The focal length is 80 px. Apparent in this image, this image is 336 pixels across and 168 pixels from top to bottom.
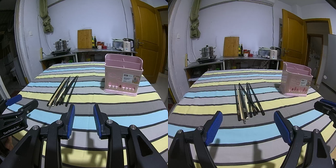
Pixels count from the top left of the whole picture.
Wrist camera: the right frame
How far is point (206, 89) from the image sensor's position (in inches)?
13.81

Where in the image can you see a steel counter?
(249, 59)

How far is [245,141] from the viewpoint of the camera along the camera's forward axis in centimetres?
15.3

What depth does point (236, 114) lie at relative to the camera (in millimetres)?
232

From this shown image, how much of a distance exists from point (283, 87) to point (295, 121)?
0.613 feet

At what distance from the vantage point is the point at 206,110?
0.232 metres

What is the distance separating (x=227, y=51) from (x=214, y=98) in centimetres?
146.6

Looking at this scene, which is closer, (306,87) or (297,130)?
(297,130)

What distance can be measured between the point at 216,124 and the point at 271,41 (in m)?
2.006

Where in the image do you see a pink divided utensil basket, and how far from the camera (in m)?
(296, 81), 0.314 m

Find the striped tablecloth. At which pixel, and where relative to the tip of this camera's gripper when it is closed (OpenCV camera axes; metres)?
(204, 103), offset (-0.177, 0.027, 0.132)

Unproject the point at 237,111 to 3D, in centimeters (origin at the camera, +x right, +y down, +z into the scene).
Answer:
(-4.8, 8.7, 24.3)

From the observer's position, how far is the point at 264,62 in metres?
1.595

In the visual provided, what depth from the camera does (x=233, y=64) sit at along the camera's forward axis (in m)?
1.583

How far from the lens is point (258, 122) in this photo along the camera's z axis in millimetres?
209

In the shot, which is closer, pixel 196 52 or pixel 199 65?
pixel 199 65

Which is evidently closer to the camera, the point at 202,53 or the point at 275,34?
the point at 202,53

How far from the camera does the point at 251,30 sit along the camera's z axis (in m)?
1.472

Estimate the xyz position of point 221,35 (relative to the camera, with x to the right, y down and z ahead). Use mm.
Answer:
(-628, -1056, 1368)

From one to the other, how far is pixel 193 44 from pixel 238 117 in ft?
6.188
